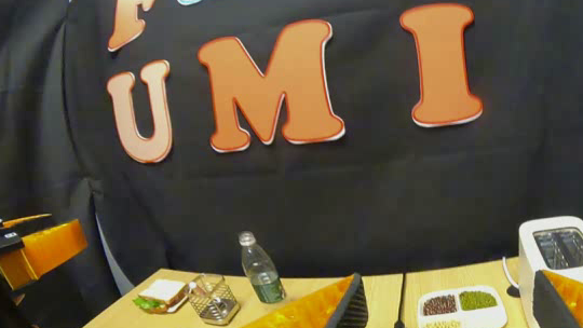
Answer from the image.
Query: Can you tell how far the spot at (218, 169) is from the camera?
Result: I'd say 0.936 metres.
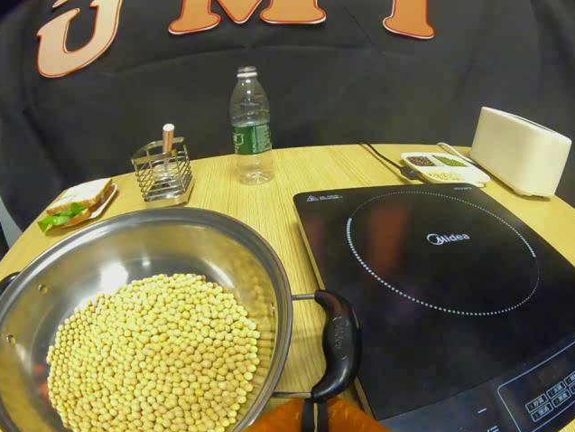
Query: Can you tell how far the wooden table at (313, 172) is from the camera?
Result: I'd say 0.537 metres.
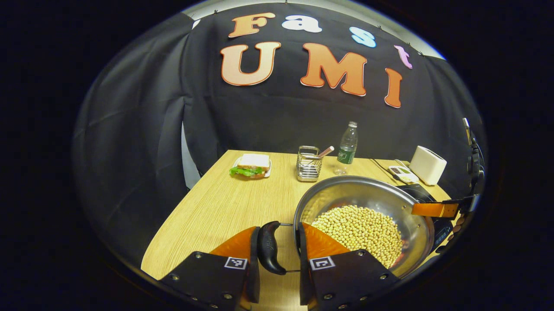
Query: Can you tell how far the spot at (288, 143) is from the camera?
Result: I'd say 0.754 metres.
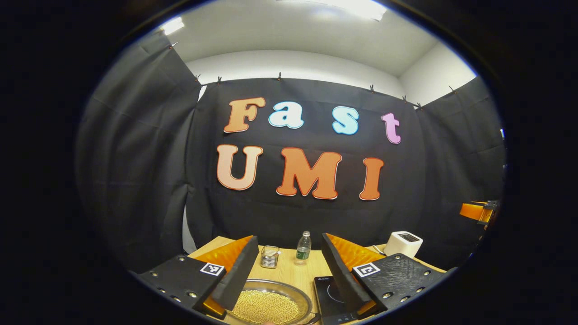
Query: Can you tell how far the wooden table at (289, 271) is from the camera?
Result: I'd say 0.478 metres.
